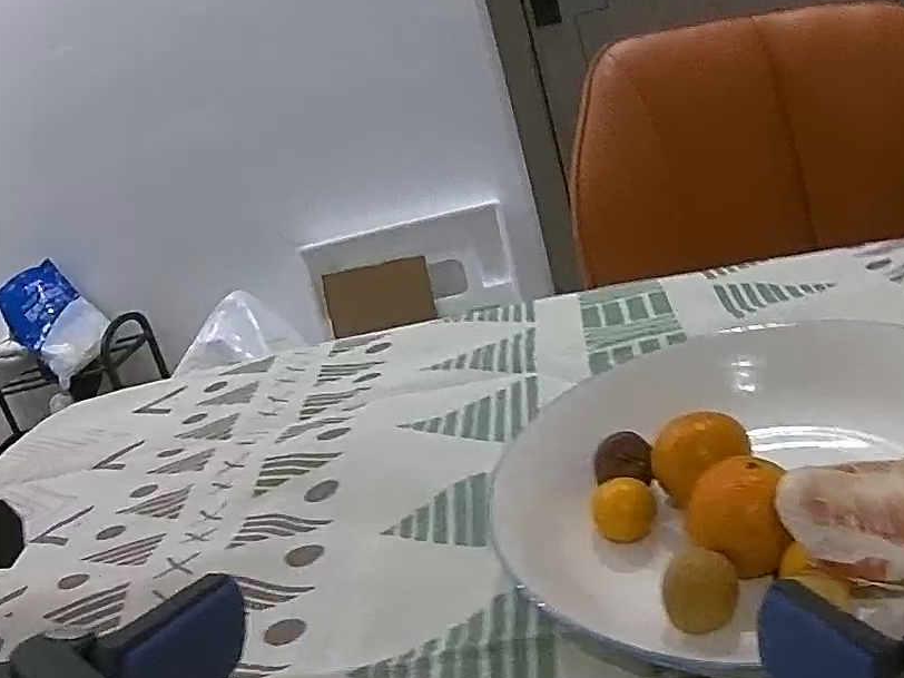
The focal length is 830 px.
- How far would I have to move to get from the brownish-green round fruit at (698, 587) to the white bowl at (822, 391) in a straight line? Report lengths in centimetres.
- roughly 12.9 centimetres
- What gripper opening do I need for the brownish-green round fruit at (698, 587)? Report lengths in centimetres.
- roughly 2.4 centimetres
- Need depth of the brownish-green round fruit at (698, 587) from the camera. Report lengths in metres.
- roughly 0.246 metres
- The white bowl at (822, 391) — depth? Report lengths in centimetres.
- roughly 33.3 centimetres
